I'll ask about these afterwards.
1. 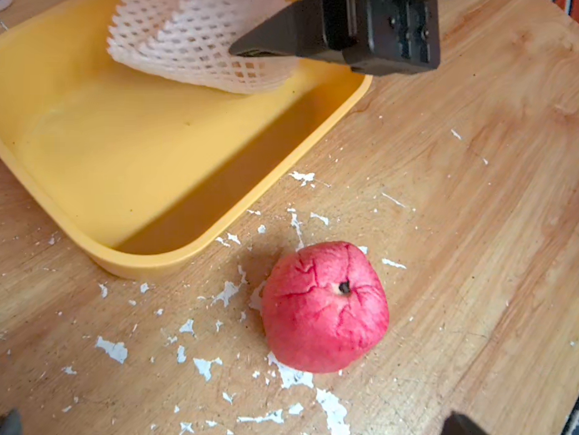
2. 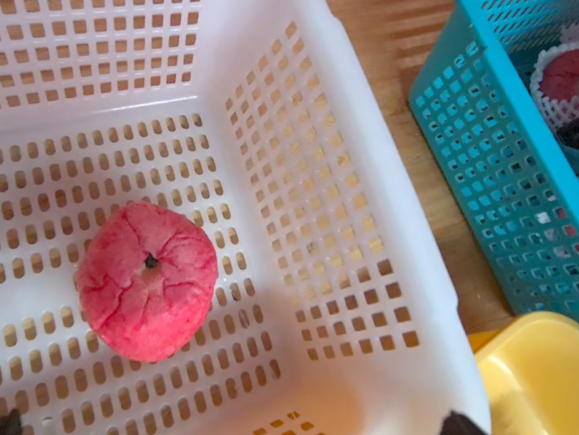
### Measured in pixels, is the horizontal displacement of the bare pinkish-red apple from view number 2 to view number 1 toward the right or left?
right

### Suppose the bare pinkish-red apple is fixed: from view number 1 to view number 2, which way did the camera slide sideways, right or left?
right

